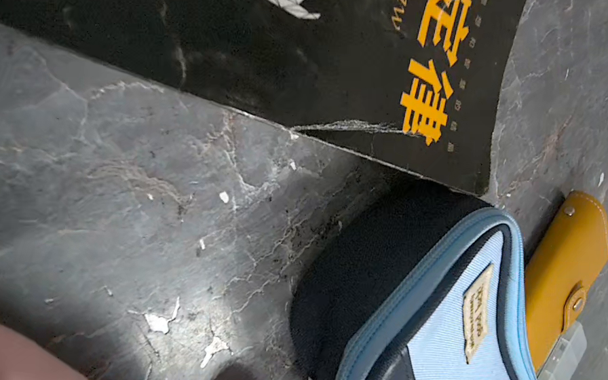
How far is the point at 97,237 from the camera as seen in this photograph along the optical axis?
0.430 feet

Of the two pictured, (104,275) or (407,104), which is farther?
(407,104)

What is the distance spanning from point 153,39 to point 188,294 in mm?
78

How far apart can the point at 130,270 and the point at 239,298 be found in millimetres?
40

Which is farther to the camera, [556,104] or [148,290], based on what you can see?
[556,104]

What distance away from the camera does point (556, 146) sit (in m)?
0.28

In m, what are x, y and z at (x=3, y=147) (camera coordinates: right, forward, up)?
(-0.071, 0.114, 0.009)

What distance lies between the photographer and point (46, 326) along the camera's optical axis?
0.424 feet

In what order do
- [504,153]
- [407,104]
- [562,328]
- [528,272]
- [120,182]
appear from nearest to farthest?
[120,182] < [407,104] < [504,153] < [528,272] < [562,328]

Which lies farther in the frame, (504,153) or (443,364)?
(504,153)

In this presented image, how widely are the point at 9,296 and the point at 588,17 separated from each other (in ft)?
1.01

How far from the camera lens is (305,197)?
17.1cm

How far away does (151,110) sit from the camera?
132 mm

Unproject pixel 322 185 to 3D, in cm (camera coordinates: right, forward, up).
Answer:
(0.8, 17.5, 0.2)

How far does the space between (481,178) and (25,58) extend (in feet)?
0.55

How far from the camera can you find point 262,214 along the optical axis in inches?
6.37

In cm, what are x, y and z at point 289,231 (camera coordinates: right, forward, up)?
(-0.5, 17.0, -1.4)

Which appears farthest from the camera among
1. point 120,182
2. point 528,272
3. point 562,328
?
point 562,328

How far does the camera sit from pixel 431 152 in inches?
6.91

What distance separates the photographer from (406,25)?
15.7cm

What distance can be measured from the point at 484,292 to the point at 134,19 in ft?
0.53

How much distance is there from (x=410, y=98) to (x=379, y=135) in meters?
0.02

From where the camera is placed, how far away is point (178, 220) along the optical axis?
14.4 centimetres
